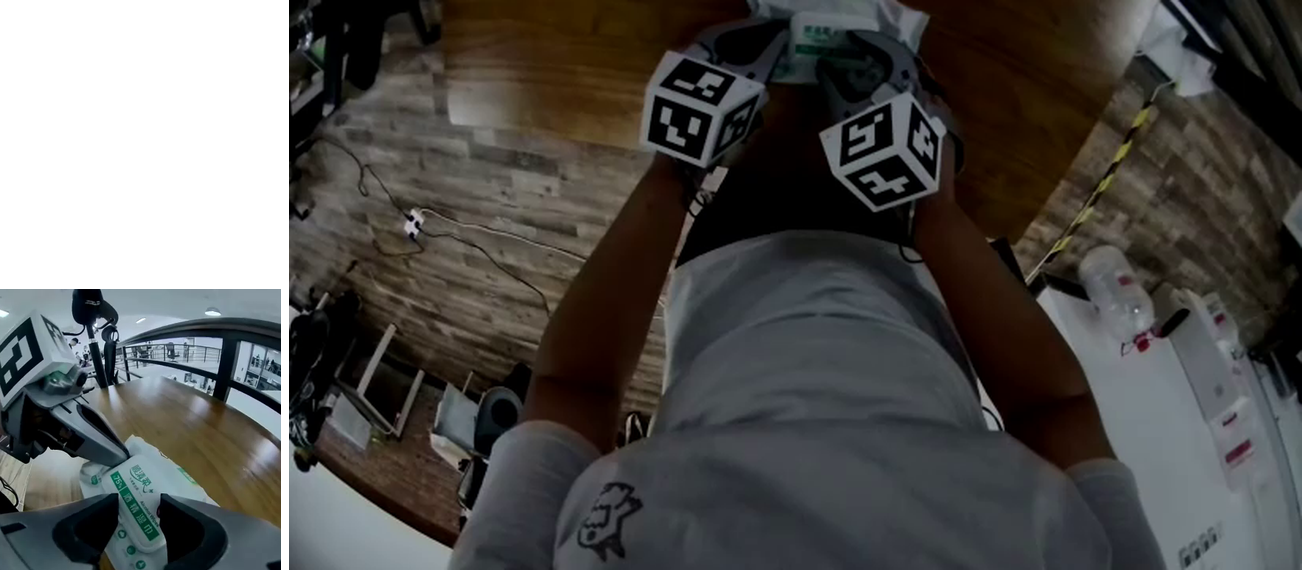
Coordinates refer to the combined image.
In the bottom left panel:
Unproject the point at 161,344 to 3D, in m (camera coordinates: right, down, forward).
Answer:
(0.871, -3.510, 4.025)

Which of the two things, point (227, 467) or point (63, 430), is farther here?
point (227, 467)

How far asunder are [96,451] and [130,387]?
45.5 centimetres

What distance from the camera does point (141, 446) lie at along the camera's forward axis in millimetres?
159

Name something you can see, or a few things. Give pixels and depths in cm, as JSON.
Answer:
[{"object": "labelled lid", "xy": [133, 506], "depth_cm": 9.0}]

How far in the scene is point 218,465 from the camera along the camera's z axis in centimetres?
16.2

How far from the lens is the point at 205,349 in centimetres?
420.3

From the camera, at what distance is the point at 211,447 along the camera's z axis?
0.194 m

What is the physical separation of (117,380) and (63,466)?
1.225 m

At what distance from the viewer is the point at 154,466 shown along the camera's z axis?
12.2 cm

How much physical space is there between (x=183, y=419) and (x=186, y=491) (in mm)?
198

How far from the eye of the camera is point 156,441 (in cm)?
22.2

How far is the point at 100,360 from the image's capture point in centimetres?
51.5

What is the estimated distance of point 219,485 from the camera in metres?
0.136

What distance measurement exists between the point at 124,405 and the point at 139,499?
0.314m

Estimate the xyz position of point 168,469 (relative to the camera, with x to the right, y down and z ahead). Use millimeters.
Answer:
(33, 46, 122)

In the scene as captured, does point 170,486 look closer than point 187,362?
Yes

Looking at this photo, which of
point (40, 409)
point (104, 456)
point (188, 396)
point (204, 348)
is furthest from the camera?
point (204, 348)
